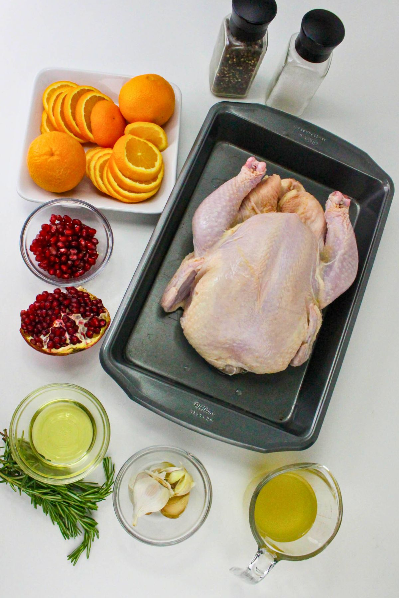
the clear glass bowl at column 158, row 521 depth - 0.805 m
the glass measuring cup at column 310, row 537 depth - 0.815 m
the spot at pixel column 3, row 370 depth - 0.836 m
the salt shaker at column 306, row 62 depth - 0.835 m
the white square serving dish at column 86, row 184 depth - 0.850 m
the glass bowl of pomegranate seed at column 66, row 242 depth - 0.809 m
